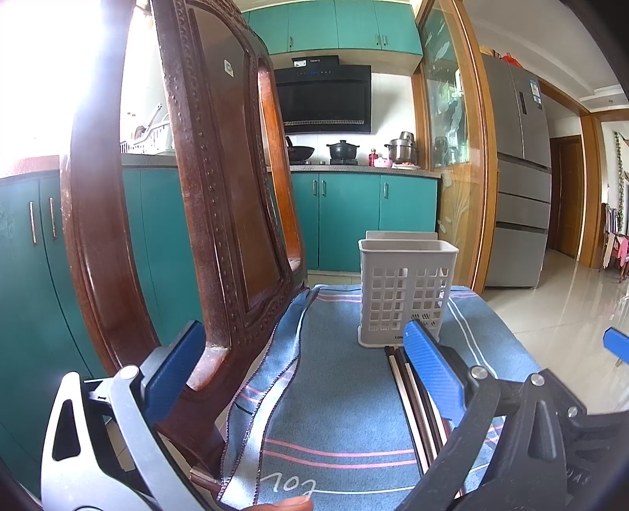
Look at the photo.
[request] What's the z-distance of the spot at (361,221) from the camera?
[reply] About 63.9 in.
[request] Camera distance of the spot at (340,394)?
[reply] About 10.1 in.
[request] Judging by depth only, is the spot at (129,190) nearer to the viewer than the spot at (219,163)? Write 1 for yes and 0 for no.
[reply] 0
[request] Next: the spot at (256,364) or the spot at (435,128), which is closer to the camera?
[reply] The spot at (256,364).
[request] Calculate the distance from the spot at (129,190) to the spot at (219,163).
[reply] About 23.2 in.
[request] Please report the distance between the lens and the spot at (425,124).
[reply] About 64.2 in.
